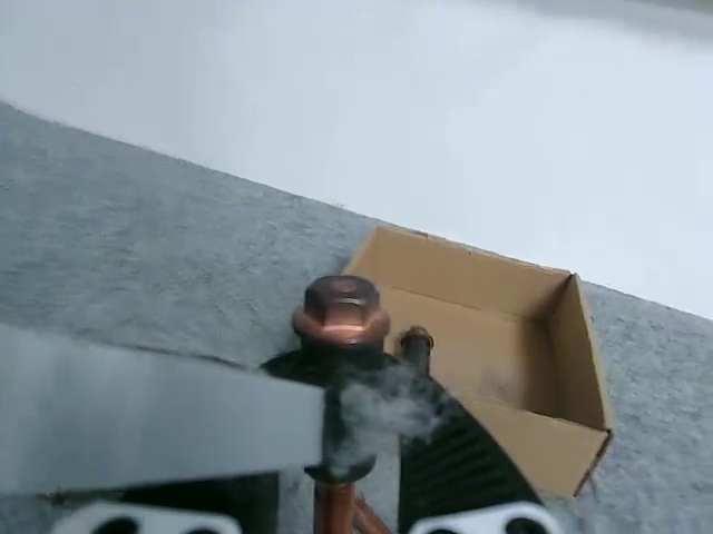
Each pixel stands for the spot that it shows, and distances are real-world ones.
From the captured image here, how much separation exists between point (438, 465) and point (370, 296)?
0.111 ft

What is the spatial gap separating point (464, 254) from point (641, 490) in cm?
18.0

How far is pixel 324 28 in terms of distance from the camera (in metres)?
0.438

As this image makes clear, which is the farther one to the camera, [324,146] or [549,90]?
[324,146]

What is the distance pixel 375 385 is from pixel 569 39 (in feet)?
1.229

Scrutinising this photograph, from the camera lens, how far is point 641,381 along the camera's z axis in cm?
35.1

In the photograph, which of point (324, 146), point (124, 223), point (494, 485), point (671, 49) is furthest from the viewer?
point (324, 146)

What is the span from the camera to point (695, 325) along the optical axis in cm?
42.9

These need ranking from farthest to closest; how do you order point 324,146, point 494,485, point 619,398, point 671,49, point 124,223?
1. point 324,146
2. point 124,223
3. point 671,49
4. point 619,398
5. point 494,485

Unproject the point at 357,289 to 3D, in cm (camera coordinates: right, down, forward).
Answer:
(-0.3, 0.5, 10.1)

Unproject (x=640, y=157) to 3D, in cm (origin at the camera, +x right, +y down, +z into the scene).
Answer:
(21.4, -8.7, 40.0)

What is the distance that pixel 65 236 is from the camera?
1.273ft

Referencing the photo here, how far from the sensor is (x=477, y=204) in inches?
18.08

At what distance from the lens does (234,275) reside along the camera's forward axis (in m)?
0.379

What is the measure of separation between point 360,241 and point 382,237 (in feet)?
0.272

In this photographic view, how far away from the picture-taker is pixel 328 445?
10.1 cm

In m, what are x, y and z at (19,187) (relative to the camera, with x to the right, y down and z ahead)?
(-0.308, -0.071, 0.442)

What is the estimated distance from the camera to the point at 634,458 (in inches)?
11.30

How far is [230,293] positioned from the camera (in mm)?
359

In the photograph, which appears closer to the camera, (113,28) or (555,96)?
(555,96)

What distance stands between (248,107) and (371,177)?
140 mm

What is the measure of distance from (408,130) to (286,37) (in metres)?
0.137

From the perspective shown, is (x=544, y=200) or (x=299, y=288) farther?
(x=544, y=200)
